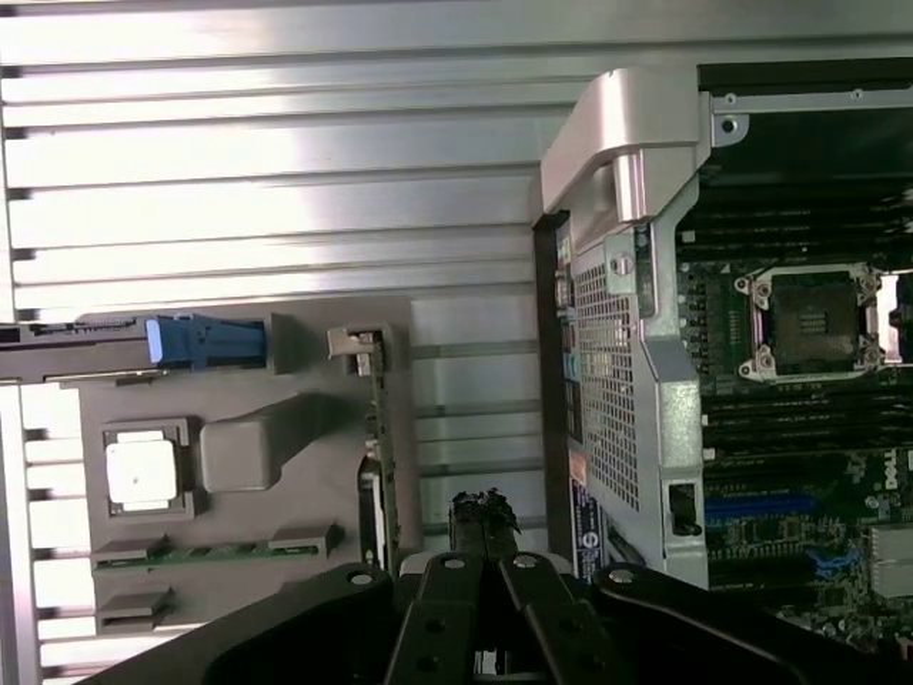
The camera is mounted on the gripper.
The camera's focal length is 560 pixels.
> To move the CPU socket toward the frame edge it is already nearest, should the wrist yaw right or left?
left
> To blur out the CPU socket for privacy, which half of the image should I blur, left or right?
right
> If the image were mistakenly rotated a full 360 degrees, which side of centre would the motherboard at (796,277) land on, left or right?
right
